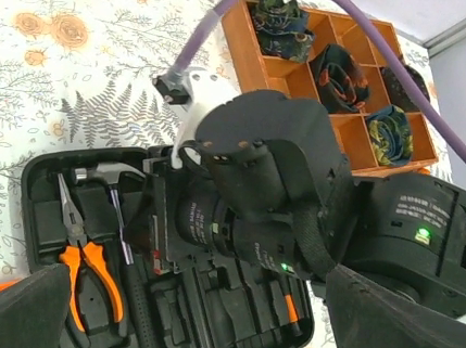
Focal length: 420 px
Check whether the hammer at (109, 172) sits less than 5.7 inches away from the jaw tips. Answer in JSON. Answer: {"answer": false}
